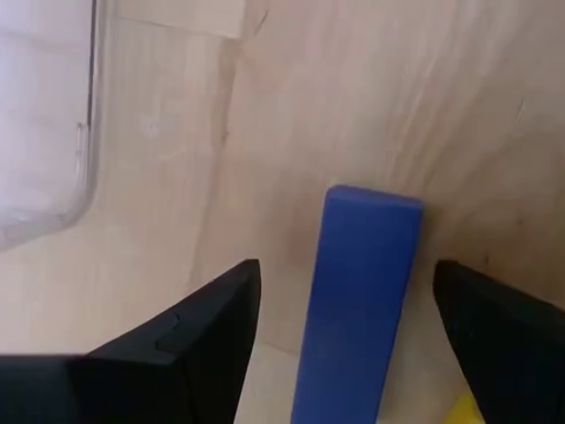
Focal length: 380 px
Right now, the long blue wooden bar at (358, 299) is 13 millimeters from the gripper tips.
